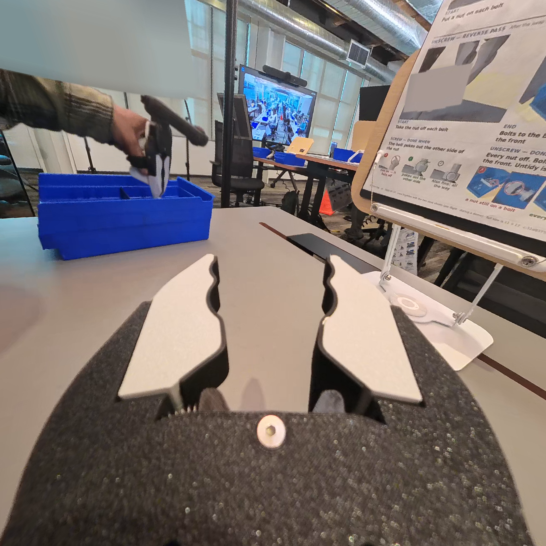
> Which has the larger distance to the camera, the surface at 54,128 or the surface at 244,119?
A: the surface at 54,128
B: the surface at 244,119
B
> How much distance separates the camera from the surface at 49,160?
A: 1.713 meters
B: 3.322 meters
B
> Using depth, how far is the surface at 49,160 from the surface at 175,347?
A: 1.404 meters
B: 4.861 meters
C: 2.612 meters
B
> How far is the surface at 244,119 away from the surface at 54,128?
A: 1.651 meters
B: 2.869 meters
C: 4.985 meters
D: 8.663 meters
A
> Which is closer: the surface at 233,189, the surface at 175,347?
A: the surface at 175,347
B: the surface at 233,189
A
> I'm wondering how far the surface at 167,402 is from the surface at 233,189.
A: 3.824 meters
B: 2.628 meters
B
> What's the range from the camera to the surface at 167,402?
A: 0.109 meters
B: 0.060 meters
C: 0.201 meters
B
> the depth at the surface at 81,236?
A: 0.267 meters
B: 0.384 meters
B
